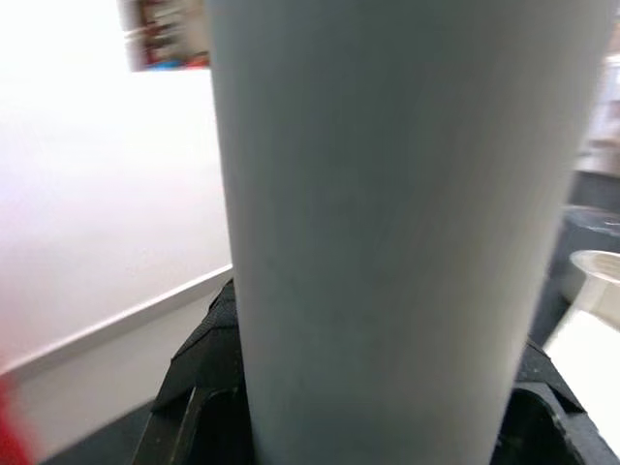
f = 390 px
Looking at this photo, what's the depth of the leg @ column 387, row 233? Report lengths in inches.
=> 1.8 inches
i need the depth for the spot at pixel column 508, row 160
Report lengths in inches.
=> 1.7 inches
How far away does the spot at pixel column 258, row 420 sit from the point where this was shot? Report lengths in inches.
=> 2.4 inches
